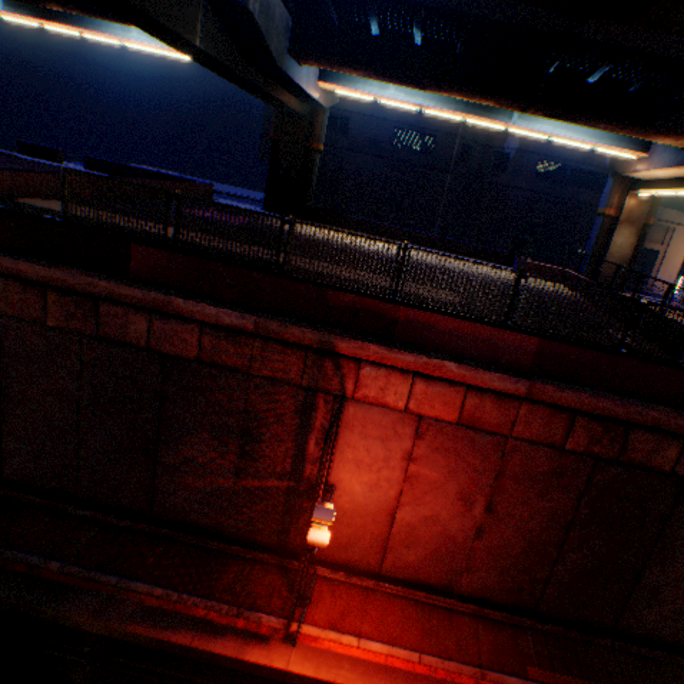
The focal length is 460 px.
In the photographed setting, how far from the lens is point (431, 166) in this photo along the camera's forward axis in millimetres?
38640

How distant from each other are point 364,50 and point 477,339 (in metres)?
15.0

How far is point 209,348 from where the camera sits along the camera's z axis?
10.6 metres

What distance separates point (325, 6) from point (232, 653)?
66.1ft

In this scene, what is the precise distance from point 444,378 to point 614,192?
24959 millimetres

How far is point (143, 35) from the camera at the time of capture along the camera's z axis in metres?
25.0

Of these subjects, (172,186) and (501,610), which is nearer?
(501,610)

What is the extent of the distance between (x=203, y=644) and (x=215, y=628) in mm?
383

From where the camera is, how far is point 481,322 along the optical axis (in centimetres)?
962

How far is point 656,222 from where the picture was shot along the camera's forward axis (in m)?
36.6

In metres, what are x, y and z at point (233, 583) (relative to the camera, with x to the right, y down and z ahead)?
(-2.49, 5.68, 11.27)

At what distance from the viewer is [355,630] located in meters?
10.5

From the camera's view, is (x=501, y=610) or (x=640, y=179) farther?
(x=640, y=179)

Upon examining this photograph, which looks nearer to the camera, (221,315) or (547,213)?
(221,315)

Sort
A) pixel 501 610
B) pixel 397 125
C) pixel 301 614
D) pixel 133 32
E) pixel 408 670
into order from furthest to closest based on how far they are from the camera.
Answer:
pixel 397 125 > pixel 133 32 > pixel 501 610 > pixel 301 614 > pixel 408 670

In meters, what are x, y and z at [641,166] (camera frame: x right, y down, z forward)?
(15.77, -9.22, 22.44)

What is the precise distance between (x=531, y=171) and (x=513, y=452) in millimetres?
34350

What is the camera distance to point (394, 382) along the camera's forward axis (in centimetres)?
1010

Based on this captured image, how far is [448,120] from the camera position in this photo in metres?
37.3

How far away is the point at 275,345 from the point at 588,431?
714 centimetres

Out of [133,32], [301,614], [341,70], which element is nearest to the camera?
[301,614]

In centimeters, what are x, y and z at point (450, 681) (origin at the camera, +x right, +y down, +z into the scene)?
(233, 718, 970)

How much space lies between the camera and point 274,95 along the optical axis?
74.0 feet
